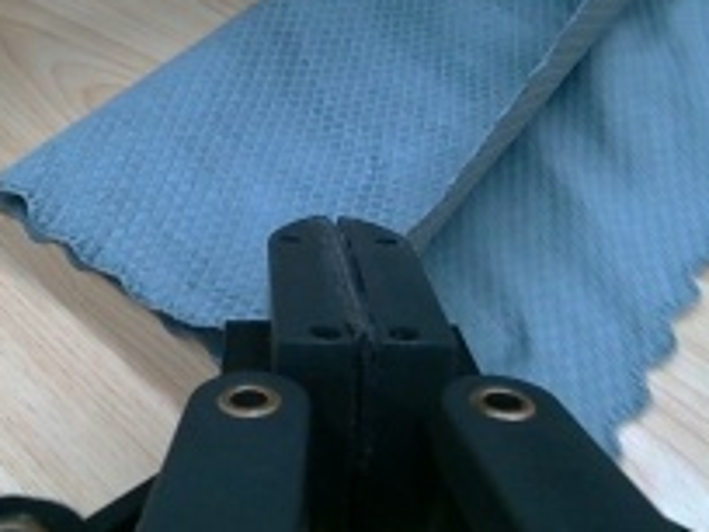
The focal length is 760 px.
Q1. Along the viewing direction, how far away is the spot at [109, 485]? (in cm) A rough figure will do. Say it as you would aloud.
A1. Thirteen centimetres.

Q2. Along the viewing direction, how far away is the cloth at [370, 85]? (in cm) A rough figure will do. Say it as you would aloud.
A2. Nineteen centimetres.

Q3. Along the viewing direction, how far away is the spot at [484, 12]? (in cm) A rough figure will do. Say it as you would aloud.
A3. Twenty-one centimetres.

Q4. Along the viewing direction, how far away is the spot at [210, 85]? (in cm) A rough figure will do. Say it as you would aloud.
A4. Eighteen centimetres.

